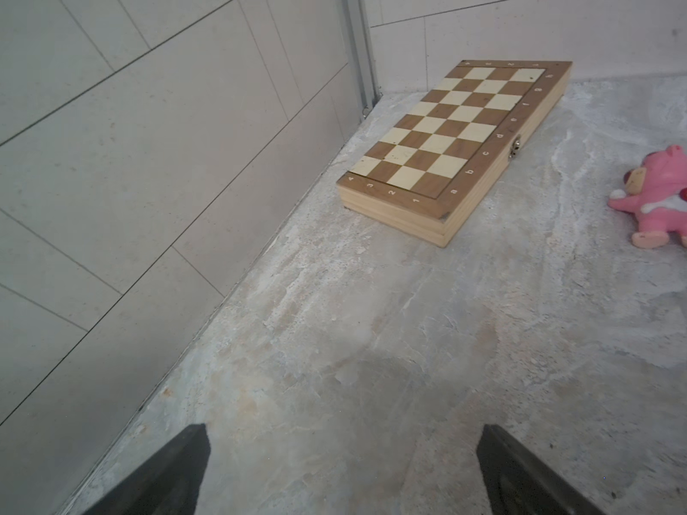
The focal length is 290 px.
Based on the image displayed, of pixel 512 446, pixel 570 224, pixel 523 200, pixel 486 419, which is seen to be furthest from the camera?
pixel 523 200

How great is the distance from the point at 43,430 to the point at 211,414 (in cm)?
15.7

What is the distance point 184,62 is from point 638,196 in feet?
1.253

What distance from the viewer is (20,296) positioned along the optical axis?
0.699 ft

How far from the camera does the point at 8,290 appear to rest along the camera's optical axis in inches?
8.16

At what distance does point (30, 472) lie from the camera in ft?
0.755

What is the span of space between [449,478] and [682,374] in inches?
5.25

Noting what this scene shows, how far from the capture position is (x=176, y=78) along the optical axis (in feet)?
0.899

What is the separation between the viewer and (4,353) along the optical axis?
0.210m

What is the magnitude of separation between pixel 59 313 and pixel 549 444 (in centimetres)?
35.5

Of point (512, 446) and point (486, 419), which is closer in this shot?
point (512, 446)

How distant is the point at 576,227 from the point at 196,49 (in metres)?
0.363

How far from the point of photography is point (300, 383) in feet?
0.676

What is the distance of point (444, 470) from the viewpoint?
151 mm

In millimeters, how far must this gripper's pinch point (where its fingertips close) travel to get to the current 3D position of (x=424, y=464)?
95

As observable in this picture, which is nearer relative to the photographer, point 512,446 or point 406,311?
point 512,446

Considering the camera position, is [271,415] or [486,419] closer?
[486,419]

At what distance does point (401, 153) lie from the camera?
292 mm

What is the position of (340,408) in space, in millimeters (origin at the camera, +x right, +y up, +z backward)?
(-2, -95, -187)

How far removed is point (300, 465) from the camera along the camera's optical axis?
17.2 cm

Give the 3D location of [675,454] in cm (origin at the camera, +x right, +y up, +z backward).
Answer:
(15.7, -8.7, -13.1)

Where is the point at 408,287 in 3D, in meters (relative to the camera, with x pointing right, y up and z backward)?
(0.052, -0.024, -0.230)

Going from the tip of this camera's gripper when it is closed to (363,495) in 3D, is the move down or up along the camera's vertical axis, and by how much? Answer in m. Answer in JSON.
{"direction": "down", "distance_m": 0.069}

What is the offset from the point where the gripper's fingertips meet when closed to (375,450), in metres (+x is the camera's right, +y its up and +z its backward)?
(0.020, -0.052, -0.075)

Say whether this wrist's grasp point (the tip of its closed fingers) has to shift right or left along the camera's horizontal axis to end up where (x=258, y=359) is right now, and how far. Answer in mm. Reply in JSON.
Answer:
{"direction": "left", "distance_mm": 68}

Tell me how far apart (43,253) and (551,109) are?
48.1cm

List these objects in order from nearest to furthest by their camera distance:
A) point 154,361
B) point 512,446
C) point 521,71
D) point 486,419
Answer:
point 512,446 → point 486,419 → point 154,361 → point 521,71
